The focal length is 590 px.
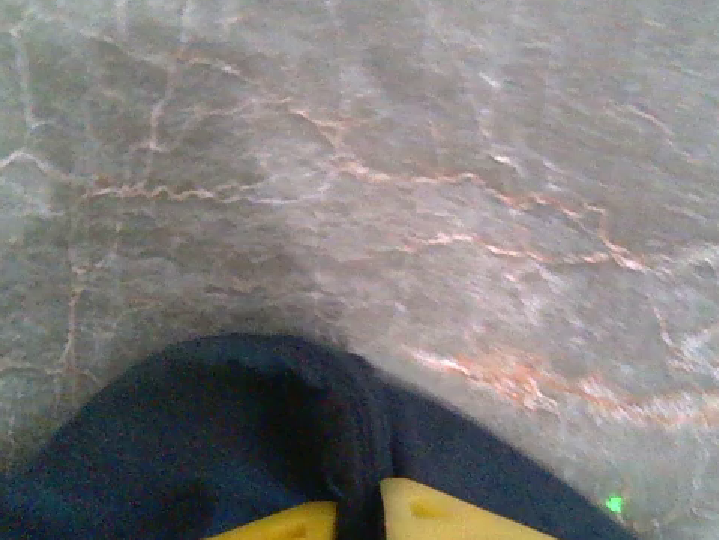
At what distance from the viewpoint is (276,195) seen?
93 mm

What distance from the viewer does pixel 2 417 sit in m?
0.087

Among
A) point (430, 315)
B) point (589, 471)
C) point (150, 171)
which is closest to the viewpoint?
point (150, 171)

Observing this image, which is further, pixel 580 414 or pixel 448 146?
pixel 580 414

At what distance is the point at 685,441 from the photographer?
13.8 centimetres

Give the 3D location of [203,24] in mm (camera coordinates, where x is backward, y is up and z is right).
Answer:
(-84, 35, -22)

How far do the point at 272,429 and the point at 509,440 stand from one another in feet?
0.170

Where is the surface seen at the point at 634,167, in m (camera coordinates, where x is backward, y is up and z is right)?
(-0.114, 0.020, 0.052)

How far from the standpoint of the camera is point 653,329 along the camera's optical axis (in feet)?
0.413

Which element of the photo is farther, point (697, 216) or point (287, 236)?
point (697, 216)

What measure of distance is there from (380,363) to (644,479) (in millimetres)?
77

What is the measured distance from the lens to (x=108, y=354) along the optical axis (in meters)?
0.090

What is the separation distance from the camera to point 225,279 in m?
0.093

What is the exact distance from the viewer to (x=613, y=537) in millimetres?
136

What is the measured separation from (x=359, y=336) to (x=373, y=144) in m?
0.033

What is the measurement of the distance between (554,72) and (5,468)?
0.111 m

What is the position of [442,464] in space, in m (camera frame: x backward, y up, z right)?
(-0.111, -0.037, 0.016)

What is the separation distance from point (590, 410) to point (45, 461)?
10.5 cm

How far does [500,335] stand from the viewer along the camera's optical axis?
113 millimetres

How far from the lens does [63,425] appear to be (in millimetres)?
90

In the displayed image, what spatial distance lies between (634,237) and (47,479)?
4.49 inches

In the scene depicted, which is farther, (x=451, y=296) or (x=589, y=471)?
(x=589, y=471)

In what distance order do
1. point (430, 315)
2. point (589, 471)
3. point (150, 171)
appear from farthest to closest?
point (589, 471) → point (430, 315) → point (150, 171)
